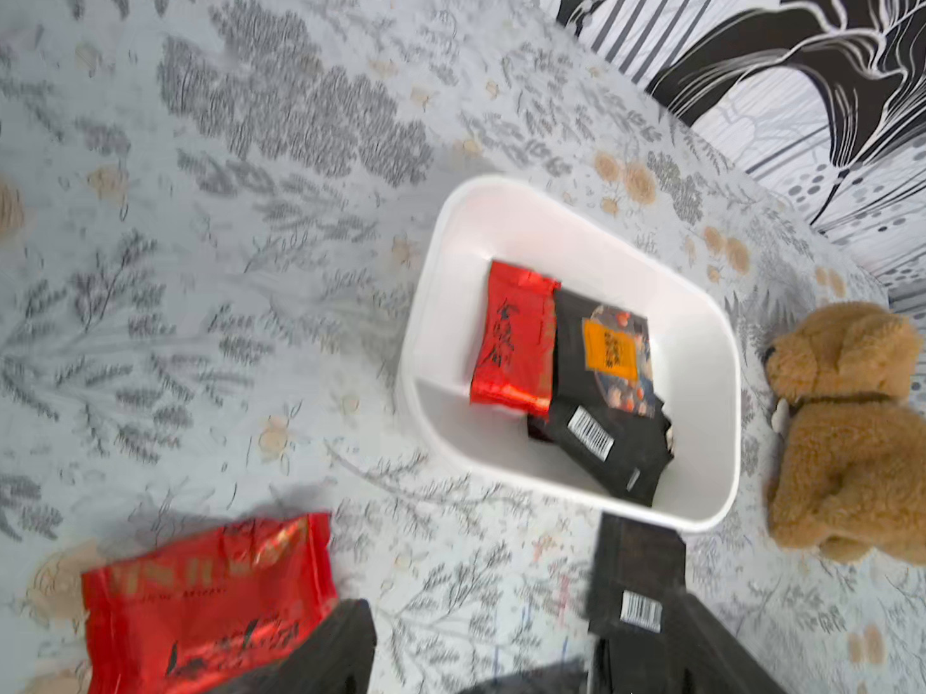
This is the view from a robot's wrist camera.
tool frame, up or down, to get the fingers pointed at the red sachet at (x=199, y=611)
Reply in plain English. For pointing at the red sachet at (x=199, y=611), the required vertical shift in the gripper frame is down.
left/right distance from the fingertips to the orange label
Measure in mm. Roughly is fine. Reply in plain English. The horizontal offset in the image from the tool tip to the orange label is 75 mm to the right.
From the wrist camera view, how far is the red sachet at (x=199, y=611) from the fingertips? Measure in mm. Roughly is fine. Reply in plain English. The straight-line distance between the gripper tips and the red sachet at (x=199, y=611) is 161 mm.
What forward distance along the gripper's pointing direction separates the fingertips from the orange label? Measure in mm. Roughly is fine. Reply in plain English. Measured along the approach axis, the fingertips are short of the orange label by 226 mm.
